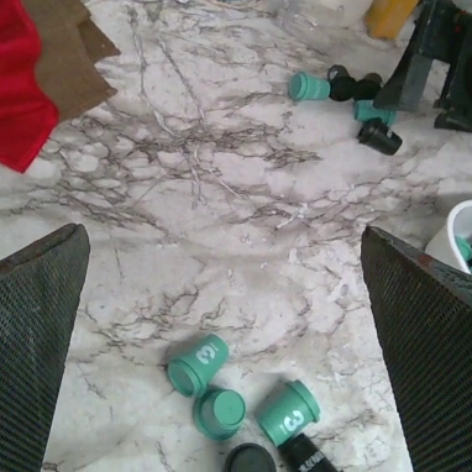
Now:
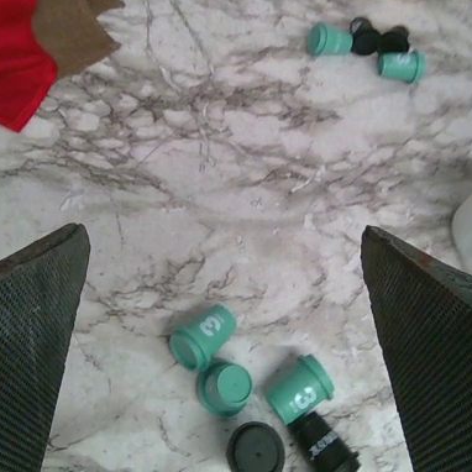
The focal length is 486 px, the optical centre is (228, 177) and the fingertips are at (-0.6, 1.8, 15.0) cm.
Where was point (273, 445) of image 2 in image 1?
[266, 465]
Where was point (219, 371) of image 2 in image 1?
[215, 396]
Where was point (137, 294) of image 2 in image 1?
[136, 326]
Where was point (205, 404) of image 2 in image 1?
[201, 429]
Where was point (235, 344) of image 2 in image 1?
[228, 371]
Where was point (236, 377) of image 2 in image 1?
[231, 401]
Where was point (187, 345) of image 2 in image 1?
[184, 372]
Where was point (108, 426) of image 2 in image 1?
[110, 452]
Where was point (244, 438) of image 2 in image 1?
[238, 460]
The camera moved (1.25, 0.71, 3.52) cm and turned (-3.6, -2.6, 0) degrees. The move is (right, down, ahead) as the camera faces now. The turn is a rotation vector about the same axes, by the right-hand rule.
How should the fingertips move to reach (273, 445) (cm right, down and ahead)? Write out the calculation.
Match in image 1: (266, 465)
Lens distortion: small, but there's too little parallax to triangulate reliably
Depth ≈ 29.6 cm
Right of the camera ≈ 2.8 cm
Down from the camera ≈ 16.5 cm
Offset = (right, down, depth) − fingertips = (2.8, 16.5, 29.6) − (-0.6, 1.8, 15.0) = (3.4, 14.7, 14.6) cm
Between the fingers? no
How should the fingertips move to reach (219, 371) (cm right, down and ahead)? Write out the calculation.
Match in image 1: (215, 396)
Lens distortion: small
With the camera's turn undone = (215, 396) rotated by (3.6, 2.6, 0) degrees = (237, 360)
Parallax in x = 237 − 219 = 18 px
Pixels from centre = 237 − 228 = 9 px
Depth = (focal length × move right − pixels from centre × move ahead) / parallax = (486 × 1.25 − 9 × 3.52) / 18 = (607.5 − 31.68) / 18 = 575.82 / 18 = 32.0 cm
Right of the camera = (x − centre x) × depth / focal length = (219 − 228) × 32.0 / 486 = -0.6 cm
Down from the camera = (y − centre y) × depth / focal length = (371 − 177) × 32.0 / 486 = 12.8 cm
Offset = (right, down, depth) − fingertips = (-0.6, 12.8, 32.0) − (-0.6, 1.8, 15.0) = (0.0, 11.0, 17.0) cm
Between the fingers? no
